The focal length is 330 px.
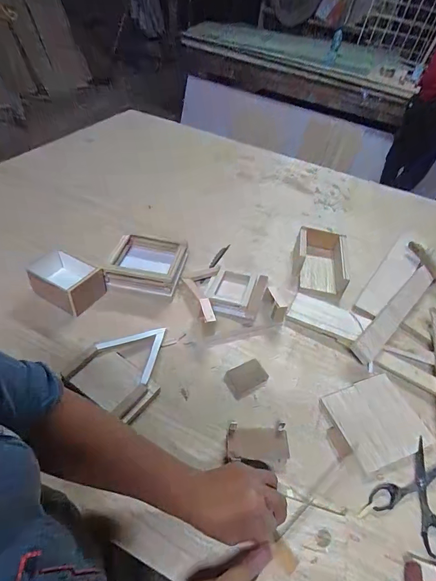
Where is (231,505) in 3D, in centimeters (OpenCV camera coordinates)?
(1.5, 24.1, 35.4)

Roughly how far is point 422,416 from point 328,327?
0.694 ft

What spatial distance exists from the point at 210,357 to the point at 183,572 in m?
0.294

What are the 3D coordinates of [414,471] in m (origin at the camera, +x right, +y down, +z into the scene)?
(0.288, 0.267, 0.462)

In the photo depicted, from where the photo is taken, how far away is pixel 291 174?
1.093 metres

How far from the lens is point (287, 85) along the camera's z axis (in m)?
2.434

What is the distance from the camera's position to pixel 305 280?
0.706m

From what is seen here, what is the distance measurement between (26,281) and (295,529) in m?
0.661

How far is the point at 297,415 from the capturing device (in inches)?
20.22

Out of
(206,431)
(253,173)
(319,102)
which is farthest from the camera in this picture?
(319,102)

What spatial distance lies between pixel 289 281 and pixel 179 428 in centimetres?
39.3

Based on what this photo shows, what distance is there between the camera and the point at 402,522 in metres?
0.420

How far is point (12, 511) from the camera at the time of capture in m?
0.232

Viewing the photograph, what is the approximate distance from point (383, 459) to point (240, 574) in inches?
10.58

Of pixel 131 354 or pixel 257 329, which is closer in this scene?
pixel 131 354

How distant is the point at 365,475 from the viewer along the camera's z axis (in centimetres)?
45.7

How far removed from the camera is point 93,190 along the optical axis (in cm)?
86.6

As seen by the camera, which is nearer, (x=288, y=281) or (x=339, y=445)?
(x=339, y=445)

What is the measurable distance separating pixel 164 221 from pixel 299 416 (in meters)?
0.715

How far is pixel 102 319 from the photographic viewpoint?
0.623 meters

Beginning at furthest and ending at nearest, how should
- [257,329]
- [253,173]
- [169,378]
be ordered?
[253,173], [257,329], [169,378]

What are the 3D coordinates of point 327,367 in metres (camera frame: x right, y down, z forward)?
(0.199, 0.142, 0.584)

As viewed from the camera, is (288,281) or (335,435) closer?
(335,435)
